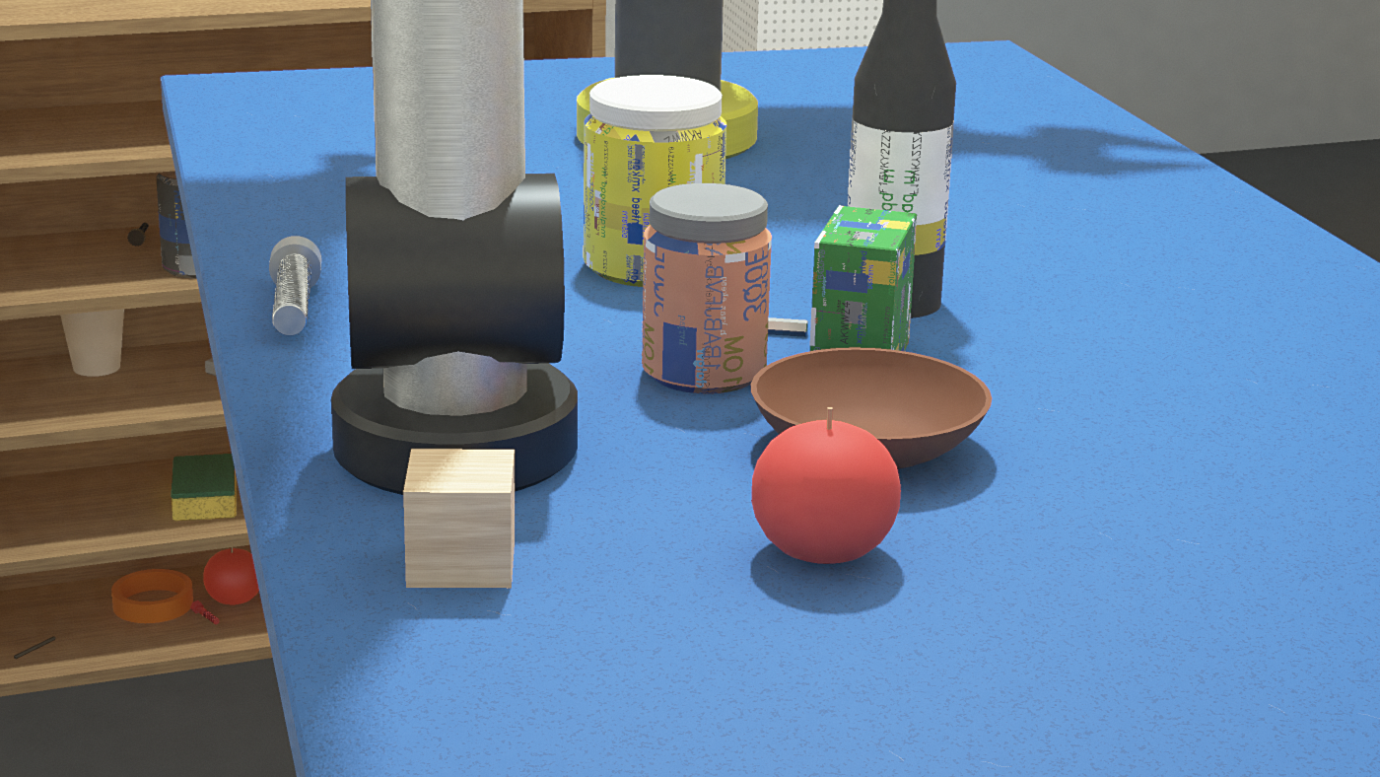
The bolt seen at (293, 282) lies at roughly 131 cm from the camera.
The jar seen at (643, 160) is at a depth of 136 cm.
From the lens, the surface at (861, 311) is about 124 cm away.
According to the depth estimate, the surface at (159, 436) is 267 cm from the camera.
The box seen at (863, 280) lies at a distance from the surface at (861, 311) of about 2 cm.
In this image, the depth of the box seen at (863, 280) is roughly 123 cm.
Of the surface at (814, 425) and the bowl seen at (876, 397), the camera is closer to the surface at (814, 425).
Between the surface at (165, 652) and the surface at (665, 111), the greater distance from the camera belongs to the surface at (165, 652).
